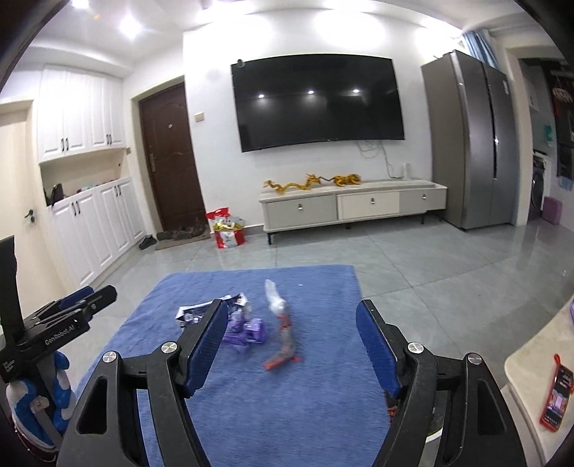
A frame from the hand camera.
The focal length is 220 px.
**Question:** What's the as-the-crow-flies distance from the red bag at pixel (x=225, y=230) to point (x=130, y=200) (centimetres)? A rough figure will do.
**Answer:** approx. 154 cm

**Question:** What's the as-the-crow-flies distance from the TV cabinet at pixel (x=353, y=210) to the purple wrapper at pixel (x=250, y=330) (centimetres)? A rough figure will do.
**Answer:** approx. 168 cm

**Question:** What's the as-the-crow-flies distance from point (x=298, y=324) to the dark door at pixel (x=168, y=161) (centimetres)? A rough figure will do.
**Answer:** approx. 288 cm

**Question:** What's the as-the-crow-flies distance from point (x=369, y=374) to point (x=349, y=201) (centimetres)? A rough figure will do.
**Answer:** approx. 168 cm

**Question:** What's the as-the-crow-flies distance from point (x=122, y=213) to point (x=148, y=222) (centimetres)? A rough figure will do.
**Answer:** approx. 46 cm

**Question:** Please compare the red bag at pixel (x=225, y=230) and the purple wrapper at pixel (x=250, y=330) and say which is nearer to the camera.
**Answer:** the purple wrapper

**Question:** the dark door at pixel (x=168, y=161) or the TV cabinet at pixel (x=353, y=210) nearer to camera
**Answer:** the TV cabinet

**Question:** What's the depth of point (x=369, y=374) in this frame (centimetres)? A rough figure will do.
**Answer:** approx. 28 cm

